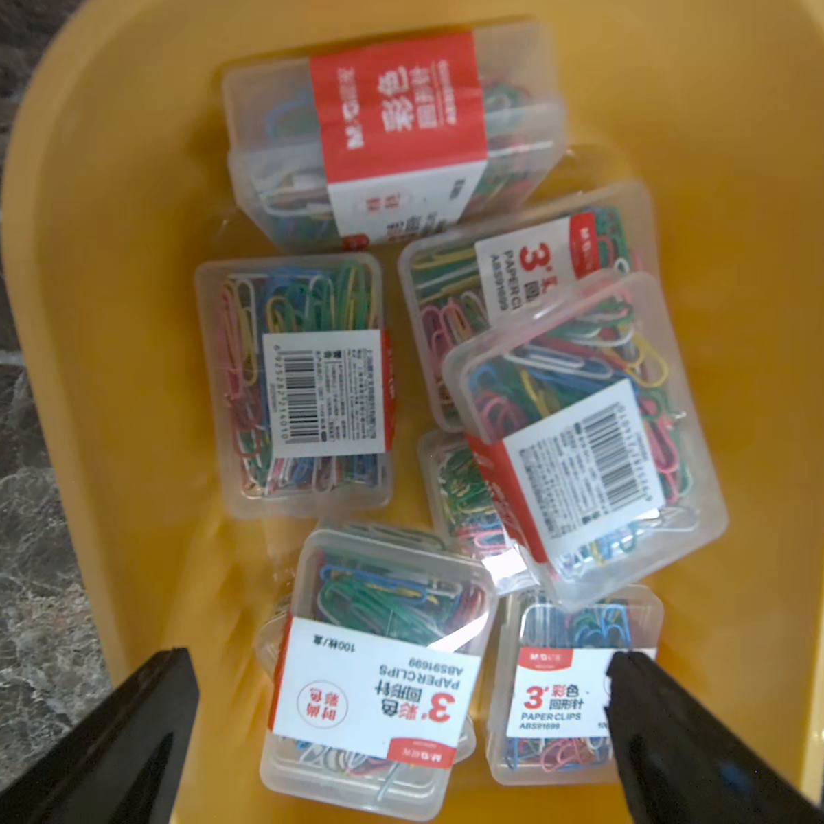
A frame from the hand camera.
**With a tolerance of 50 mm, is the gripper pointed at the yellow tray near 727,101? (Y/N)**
N

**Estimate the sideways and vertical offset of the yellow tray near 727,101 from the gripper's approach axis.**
right by 7.1 cm, up by 9.9 cm

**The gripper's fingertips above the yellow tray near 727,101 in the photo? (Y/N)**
N

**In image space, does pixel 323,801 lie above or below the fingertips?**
below

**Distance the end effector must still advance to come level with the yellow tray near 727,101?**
roughly 5.4 cm

